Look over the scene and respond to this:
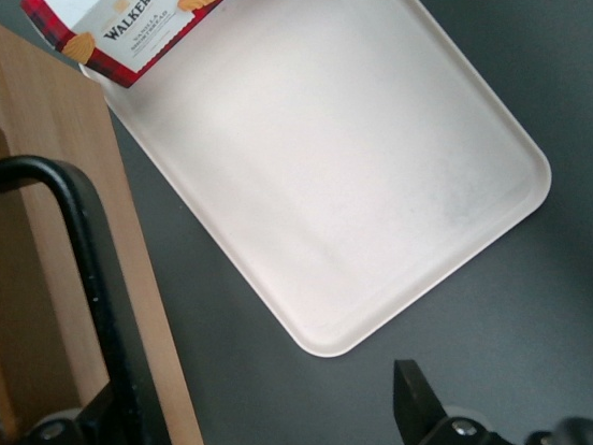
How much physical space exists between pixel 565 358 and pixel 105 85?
1.601ft

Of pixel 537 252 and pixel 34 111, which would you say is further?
pixel 537 252

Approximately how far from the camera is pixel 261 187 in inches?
14.95

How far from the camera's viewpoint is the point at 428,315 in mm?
374

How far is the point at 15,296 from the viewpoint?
0.12m

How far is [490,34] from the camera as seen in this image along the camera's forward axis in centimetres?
35.5

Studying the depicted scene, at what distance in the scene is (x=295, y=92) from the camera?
373 mm

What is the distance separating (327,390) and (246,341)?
0.09 metres

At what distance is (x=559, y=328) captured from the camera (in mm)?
363

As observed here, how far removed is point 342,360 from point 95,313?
1.006ft

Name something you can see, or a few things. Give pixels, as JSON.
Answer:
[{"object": "black wire handle", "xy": [90, 290]}]

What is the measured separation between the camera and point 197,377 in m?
0.40

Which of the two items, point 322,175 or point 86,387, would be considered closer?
point 86,387

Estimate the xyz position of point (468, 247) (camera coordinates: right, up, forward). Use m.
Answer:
(0.152, -0.022, 0.365)

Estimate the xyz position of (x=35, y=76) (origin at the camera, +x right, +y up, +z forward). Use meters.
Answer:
(-0.108, 0.061, 0.171)

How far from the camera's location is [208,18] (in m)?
0.38

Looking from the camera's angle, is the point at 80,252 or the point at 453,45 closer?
the point at 80,252

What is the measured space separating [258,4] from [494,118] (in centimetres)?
23.2
